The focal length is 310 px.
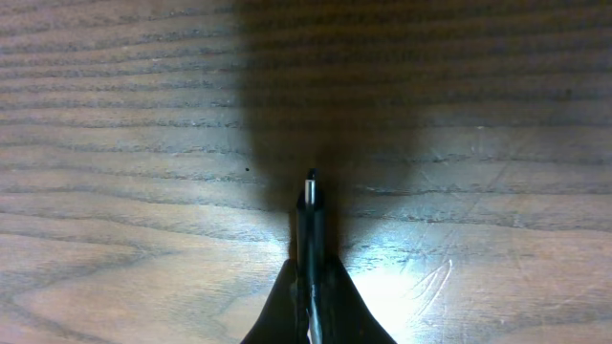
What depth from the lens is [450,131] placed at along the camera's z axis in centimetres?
6.6

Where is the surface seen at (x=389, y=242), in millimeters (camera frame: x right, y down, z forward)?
(24, 20, 86)

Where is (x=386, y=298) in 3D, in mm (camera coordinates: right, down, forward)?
(27, 41, 99)

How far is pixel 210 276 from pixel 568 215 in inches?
4.07

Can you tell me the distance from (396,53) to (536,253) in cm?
6.6

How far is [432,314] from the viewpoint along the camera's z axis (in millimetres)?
100

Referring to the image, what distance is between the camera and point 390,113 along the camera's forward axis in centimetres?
6.7

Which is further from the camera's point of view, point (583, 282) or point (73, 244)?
point (73, 244)

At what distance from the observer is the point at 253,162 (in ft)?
0.257

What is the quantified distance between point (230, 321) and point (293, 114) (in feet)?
0.295

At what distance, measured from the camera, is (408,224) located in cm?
8.1

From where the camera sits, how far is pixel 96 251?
108 mm

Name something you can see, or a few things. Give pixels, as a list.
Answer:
- thin black charger cable (311, 195)

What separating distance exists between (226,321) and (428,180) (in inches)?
3.69

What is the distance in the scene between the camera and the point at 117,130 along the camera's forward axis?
79 millimetres

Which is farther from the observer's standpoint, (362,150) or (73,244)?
(73,244)

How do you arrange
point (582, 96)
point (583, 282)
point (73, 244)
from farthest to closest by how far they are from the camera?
1. point (73, 244)
2. point (583, 282)
3. point (582, 96)

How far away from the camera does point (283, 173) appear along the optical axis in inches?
3.10
